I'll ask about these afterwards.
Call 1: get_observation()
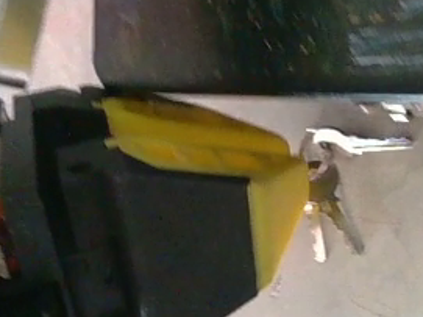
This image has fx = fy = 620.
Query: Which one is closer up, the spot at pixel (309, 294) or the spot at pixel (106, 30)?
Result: spot at pixel (106, 30)
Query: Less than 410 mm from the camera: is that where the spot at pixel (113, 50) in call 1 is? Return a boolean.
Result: True
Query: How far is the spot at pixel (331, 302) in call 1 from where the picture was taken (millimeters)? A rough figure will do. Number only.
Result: 241
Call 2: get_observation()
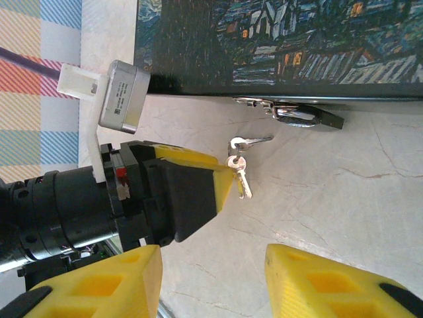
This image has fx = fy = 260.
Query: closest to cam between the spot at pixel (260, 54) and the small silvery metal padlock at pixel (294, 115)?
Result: spot at pixel (260, 54)
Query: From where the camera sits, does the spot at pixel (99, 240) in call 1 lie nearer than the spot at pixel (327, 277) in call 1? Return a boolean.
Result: True
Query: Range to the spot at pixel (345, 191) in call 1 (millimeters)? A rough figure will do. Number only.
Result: 232
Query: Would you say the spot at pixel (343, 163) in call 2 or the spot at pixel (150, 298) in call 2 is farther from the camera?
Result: spot at pixel (343, 163) in call 2
